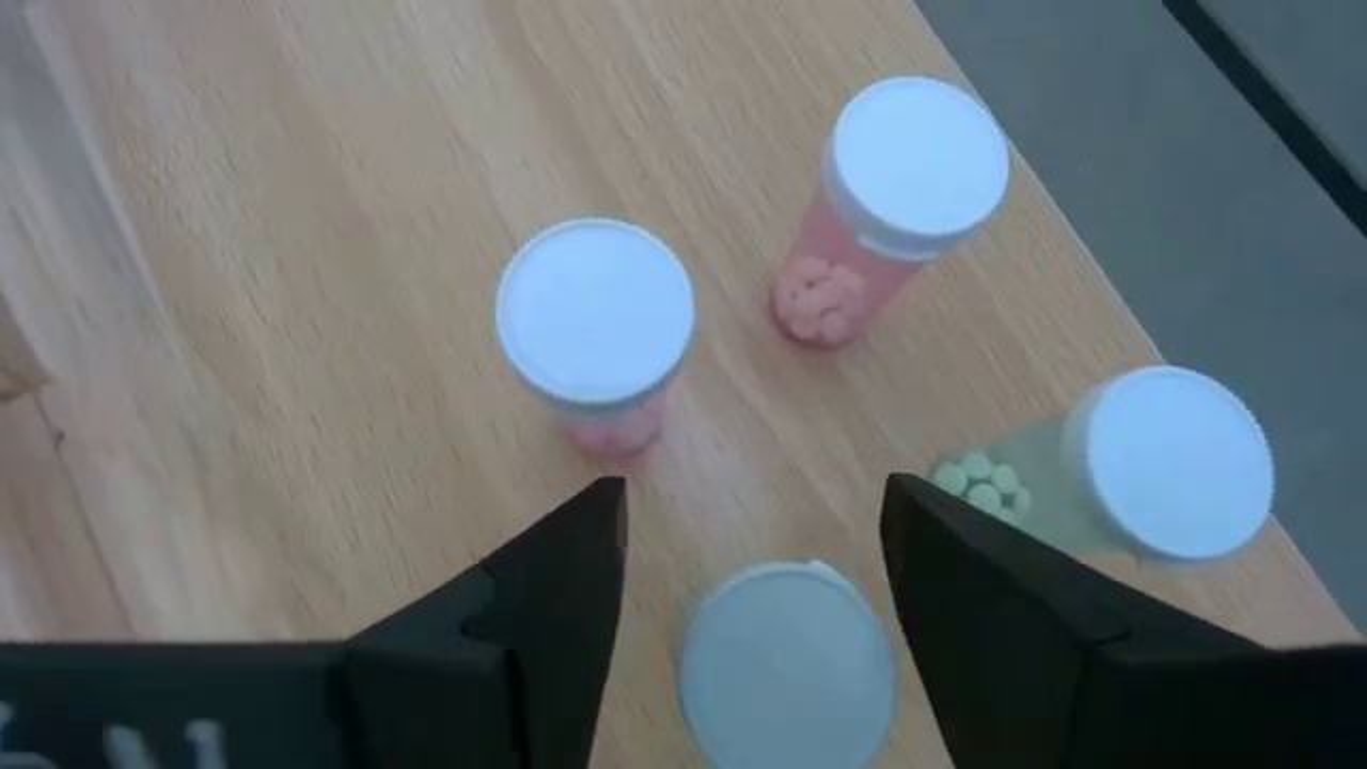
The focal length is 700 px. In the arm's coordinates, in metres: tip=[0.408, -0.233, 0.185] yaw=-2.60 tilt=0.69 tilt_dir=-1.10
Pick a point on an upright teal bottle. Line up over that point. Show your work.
Upright teal bottle: at (784, 652)
Where the gripper would land: (734, 535)
Error right in the image ≈ -0.001 m
Error up in the image ≈ -0.021 m
Image right, in the arm's axes = (cos(yaw), sin(yaw)) = (cos(-2.60), sin(-2.60)) = (-0.857, -0.516)
Image up, in the arm's axes = (-sin(yaw), cos(yaw)) = (0.516, -0.857)
Move = error right * image right + error up * image up = -0.001 * (-0.857, -0.516) + (-0.021) * (0.516, -0.857) = (-0.010, 0.019) m
New position = tip + move = (0.408, -0.233) + (-0.010, 0.019) = (0.398, -0.214) m
Distance to move = sqrt((-0.010)^2 + 0.019^2) = 0.021 m
Already lined up (within 0.02 m)? 0.021 >= 0.02, so no
